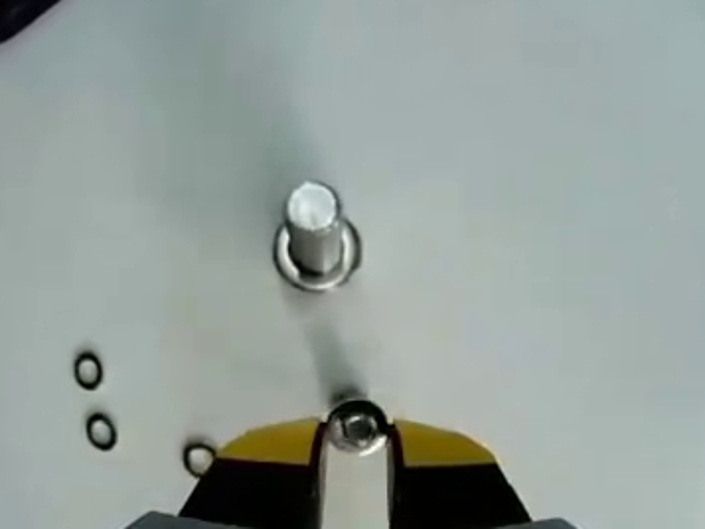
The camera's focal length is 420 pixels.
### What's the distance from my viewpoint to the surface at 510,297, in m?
Approx. 0.189 m.

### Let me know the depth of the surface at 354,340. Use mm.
Approx. 181 mm.

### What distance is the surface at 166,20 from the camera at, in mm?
Approx. 218 mm.

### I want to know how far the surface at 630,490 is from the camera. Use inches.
Approx. 6.6 in.

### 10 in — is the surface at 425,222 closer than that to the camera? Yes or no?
Yes.

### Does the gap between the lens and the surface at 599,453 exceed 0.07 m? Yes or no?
Yes.

